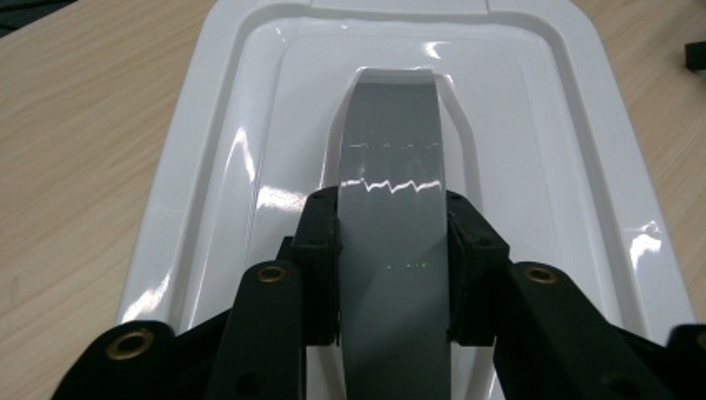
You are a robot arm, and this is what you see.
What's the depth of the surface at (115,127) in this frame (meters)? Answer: 0.285 meters
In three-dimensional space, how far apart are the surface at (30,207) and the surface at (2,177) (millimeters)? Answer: 37 millimeters
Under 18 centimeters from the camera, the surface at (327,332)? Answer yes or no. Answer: yes
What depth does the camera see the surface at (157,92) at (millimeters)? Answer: 298 millimeters
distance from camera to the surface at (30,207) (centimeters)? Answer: 25.9 centimeters
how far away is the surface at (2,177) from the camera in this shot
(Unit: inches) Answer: 10.5 inches
